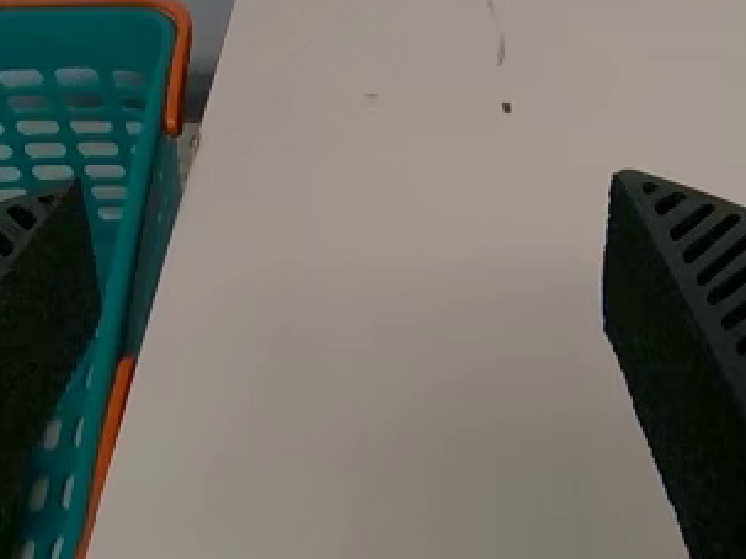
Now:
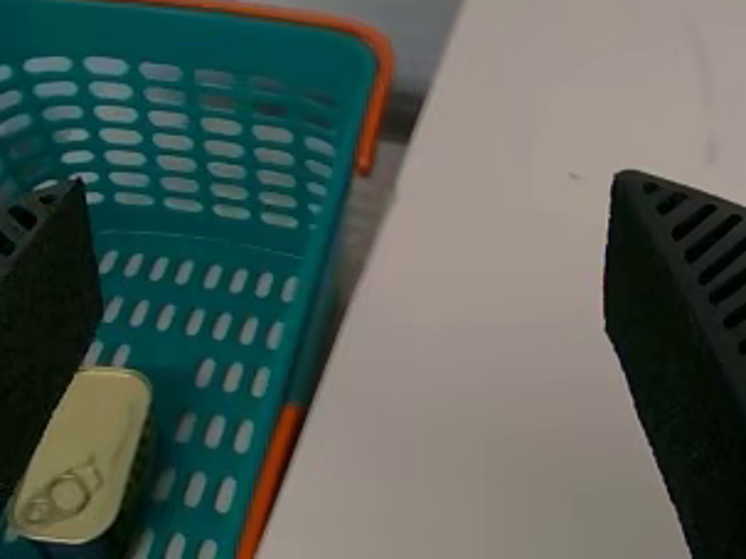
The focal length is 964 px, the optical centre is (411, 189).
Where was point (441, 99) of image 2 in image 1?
[235, 48]
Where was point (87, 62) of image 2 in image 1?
out of view
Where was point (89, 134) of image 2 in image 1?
out of view
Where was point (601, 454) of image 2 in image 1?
[425, 343]
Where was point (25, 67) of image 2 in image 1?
out of view
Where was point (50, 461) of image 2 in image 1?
out of view
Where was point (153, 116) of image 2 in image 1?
out of view
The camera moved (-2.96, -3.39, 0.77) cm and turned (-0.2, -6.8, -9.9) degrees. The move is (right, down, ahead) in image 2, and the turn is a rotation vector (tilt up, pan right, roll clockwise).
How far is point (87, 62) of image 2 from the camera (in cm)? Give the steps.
Match in image 1: out of view, so can't triangulate
Estimated depth ≈ 58.8 cm
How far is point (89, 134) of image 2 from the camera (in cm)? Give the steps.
Match in image 1: out of view, so can't triangulate
Estimated depth ≈ 60.6 cm
